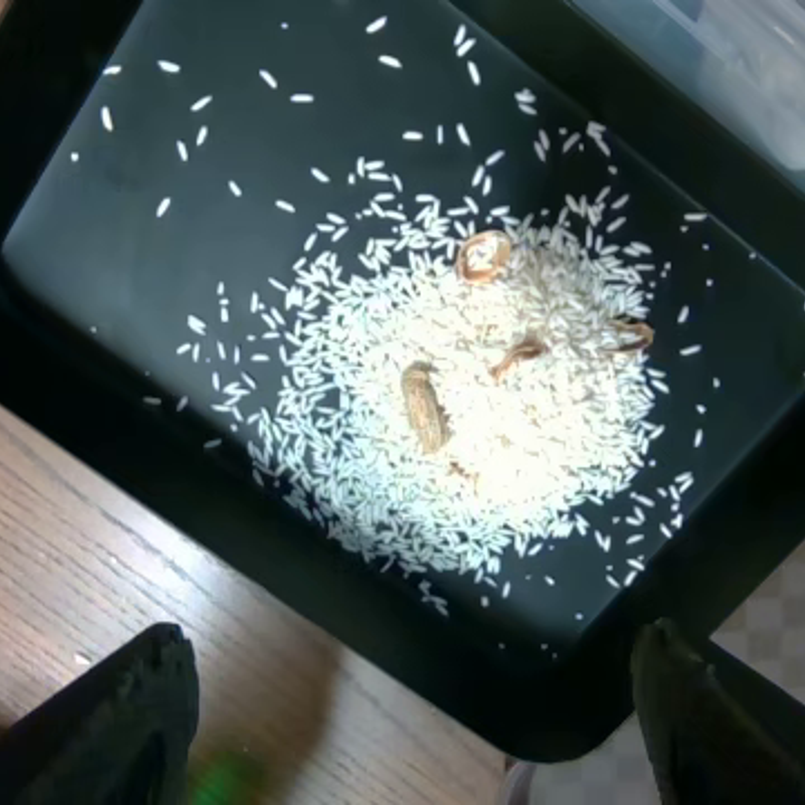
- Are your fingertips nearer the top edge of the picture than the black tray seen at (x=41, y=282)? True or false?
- False.
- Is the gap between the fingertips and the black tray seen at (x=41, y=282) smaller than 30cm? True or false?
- True.
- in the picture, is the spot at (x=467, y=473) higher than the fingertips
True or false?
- True.
